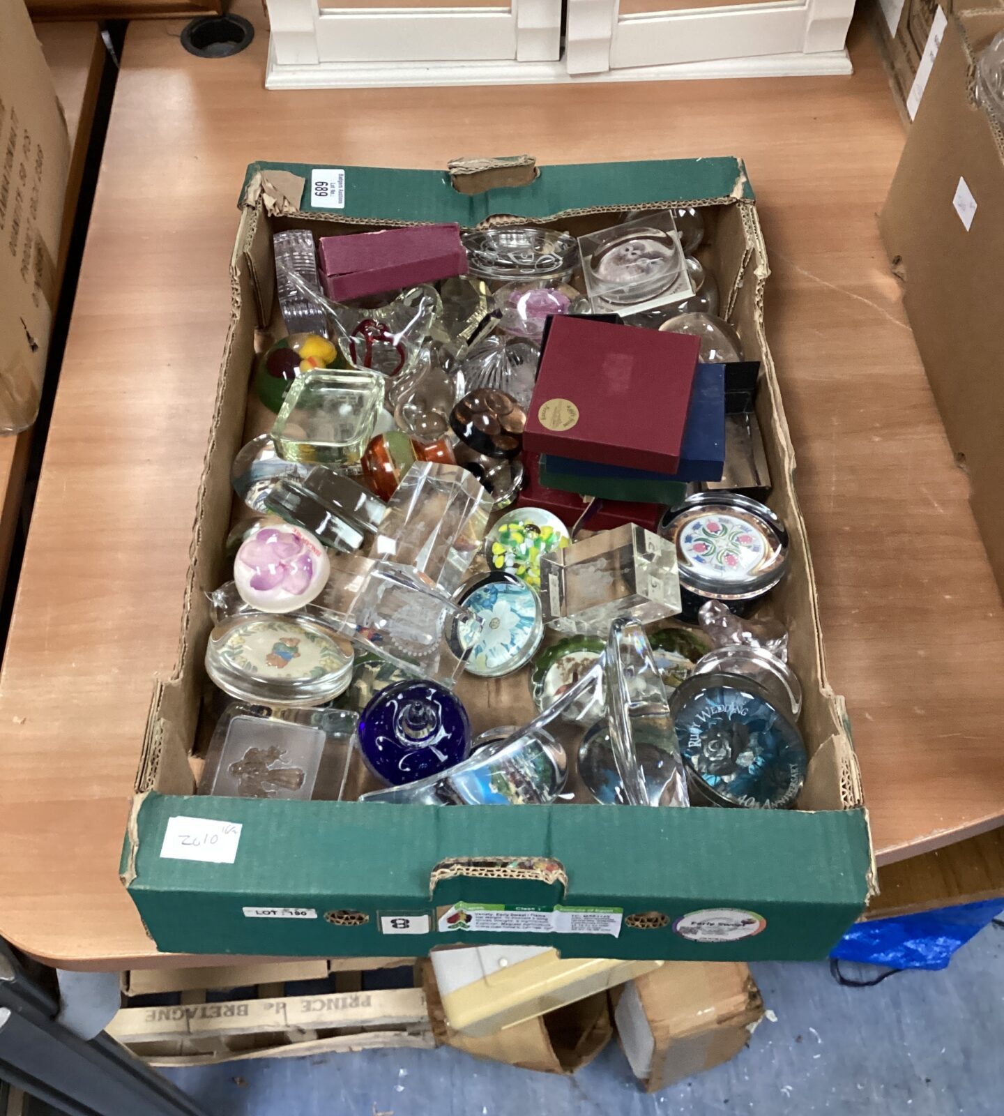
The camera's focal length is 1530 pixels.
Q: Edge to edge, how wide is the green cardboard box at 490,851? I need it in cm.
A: ~38.7 cm.
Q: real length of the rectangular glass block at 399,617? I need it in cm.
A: ~10.7 cm.
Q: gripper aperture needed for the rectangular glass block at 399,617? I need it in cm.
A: ~6.1 cm.
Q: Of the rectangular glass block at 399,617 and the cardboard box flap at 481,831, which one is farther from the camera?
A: The rectangular glass block.
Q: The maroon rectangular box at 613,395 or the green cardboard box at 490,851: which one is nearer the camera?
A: The green cardboard box.
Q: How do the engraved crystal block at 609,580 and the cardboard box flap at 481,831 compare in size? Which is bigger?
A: The cardboard box flap.
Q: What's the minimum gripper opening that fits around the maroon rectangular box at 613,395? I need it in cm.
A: ~10.8 cm.
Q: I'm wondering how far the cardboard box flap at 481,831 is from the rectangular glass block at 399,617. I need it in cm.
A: ~20.3 cm.
